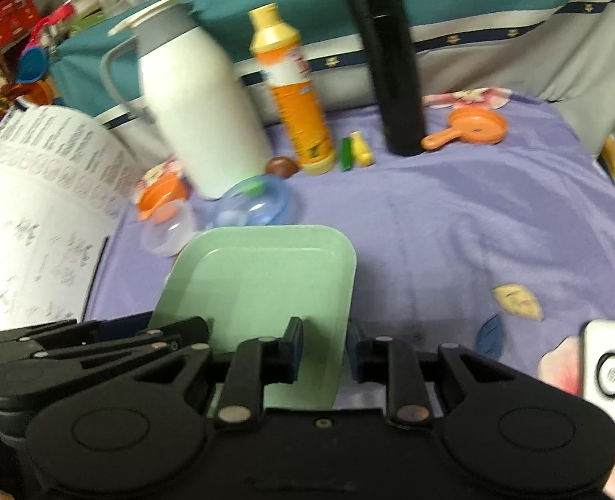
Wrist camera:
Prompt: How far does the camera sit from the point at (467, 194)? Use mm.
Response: 315 millimeters

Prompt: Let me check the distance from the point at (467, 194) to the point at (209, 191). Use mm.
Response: 371 millimeters

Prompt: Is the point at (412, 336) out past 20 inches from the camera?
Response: nope

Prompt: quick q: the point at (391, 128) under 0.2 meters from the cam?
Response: nope

